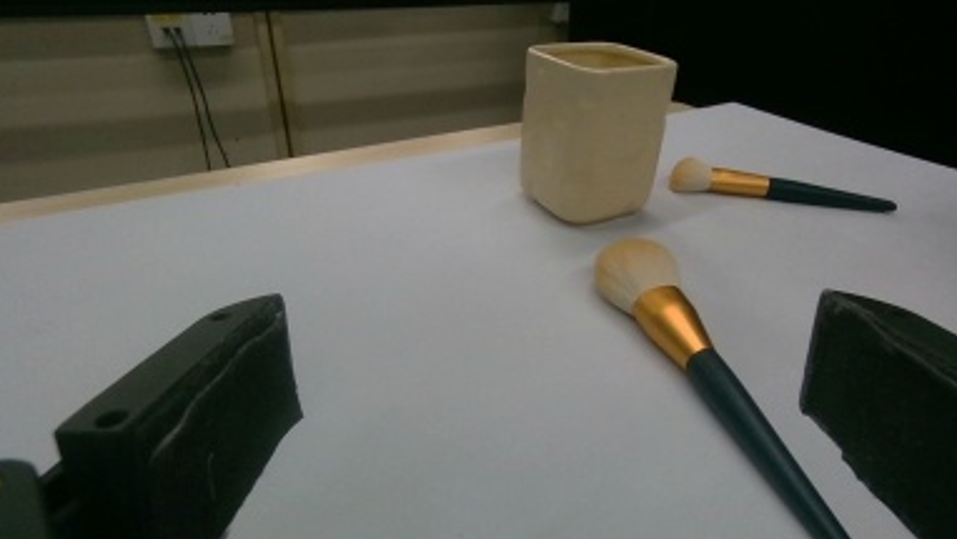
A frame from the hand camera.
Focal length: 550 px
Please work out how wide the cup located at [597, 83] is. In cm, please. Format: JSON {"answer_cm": 9.5}
